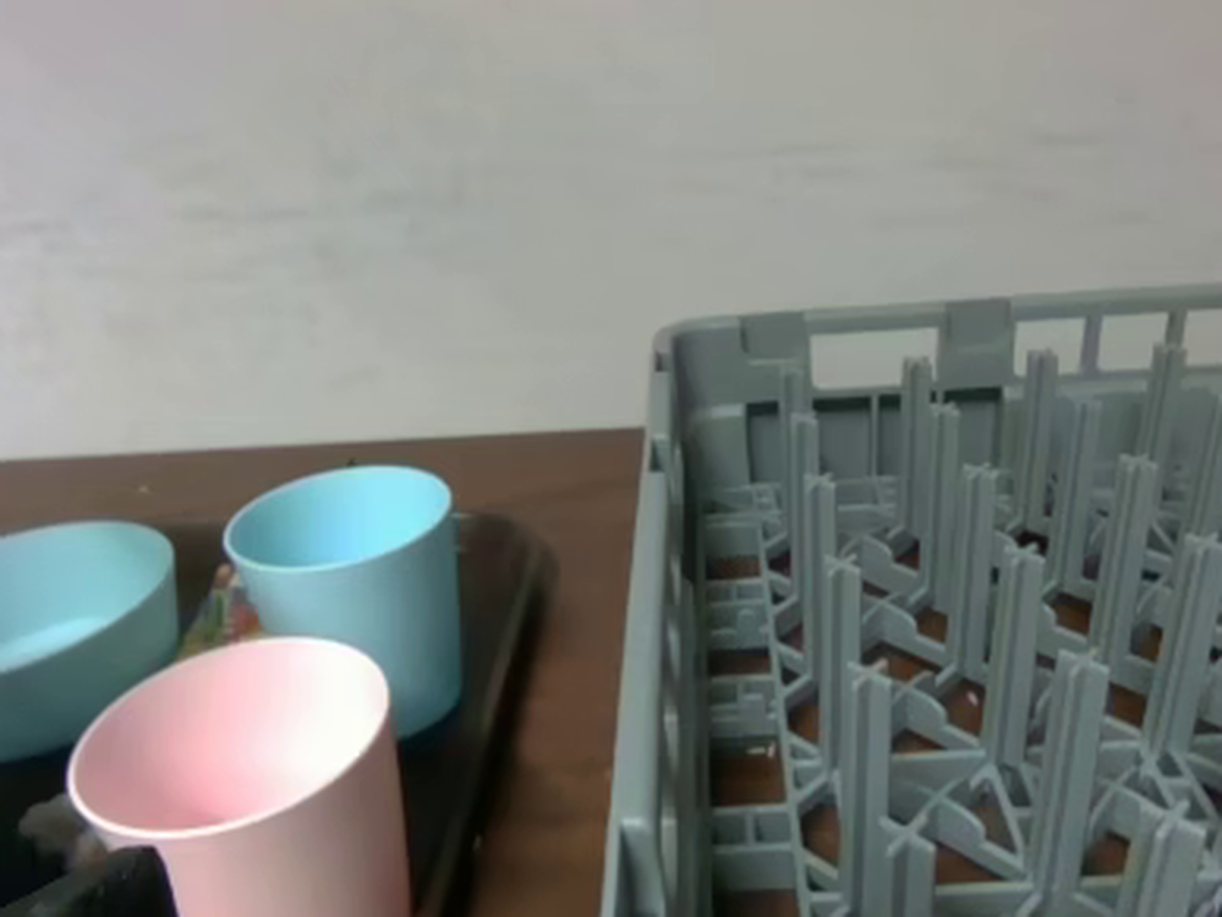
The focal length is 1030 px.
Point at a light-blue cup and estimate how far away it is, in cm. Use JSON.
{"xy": [338, 581], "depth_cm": 32.7}
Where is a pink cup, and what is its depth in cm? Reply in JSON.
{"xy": [231, 770], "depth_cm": 29.1}
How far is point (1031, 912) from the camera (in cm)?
28.1
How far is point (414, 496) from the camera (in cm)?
37.9
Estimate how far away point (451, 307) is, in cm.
59.4
